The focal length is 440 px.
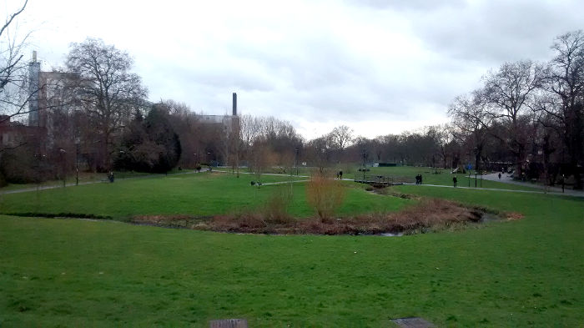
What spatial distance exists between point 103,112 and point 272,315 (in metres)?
57.2

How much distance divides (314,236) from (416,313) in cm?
1304

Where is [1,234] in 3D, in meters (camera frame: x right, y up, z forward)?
(-11.35, -2.77, 17.34)

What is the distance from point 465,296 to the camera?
8.99 meters

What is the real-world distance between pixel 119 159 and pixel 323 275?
58.5 meters

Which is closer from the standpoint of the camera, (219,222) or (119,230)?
(119,230)

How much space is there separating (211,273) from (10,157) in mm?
34011

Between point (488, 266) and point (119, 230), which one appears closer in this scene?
point (488, 266)

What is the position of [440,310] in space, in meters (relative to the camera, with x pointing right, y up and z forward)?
(2.61, -2.59, 7.83)

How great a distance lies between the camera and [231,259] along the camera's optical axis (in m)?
13.2

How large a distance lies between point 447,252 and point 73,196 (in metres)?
28.5

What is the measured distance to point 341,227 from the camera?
2369cm

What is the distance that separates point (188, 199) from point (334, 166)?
37.0ft

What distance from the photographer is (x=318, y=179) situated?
2456 centimetres

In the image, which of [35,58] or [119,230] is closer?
[35,58]

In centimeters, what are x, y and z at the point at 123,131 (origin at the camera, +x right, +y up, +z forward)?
(-2408, 464, 6334)

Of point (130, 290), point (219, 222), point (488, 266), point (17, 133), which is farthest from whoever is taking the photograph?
point (219, 222)

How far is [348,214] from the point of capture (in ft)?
93.5

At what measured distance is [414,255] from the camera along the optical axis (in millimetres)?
14570

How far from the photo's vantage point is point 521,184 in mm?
52656

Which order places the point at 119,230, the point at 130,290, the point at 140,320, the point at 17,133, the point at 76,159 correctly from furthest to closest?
the point at 76,159 → the point at 119,230 → the point at 17,133 → the point at 130,290 → the point at 140,320

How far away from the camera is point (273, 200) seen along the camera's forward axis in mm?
25172

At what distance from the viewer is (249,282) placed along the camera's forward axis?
10.1m
